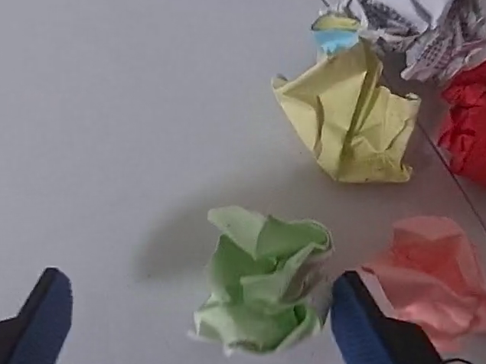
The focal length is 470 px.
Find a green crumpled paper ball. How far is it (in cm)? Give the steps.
Location: (265, 281)
Opposite edges: (254, 354), (273, 217)
Span in the image = √((273 - 254)² + (354 - 217)²) = 138 px
Physical span ≈ 3.6 cm
Depth = focal length · physical span / span in the image = 470 · 3.6 / 138 = 12.3 cm
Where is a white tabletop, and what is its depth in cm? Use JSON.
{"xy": [24, 96], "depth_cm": 16.5}
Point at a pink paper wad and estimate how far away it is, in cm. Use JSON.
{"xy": [437, 281], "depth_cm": 11.7}
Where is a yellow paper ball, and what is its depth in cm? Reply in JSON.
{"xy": [352, 121], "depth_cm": 14.1}
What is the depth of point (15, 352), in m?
0.081
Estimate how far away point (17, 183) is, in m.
0.152
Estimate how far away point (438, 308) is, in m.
0.116
